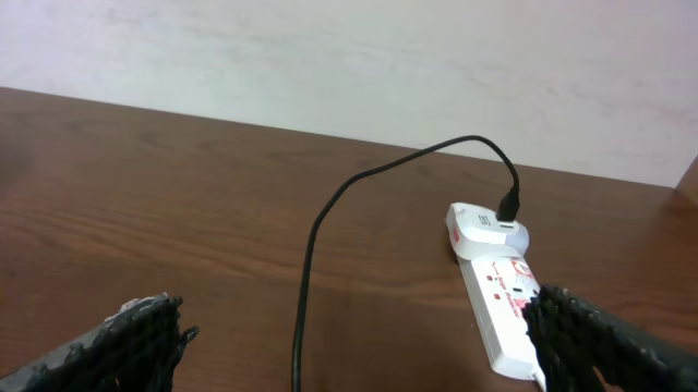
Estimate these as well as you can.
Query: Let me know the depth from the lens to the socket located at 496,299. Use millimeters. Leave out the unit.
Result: 297
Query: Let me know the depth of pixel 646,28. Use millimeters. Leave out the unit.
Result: 492
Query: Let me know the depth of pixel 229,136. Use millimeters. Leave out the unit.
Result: 553
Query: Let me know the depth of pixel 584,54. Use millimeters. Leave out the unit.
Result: 516
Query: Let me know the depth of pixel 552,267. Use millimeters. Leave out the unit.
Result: 377
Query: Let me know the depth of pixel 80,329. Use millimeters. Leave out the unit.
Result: 254
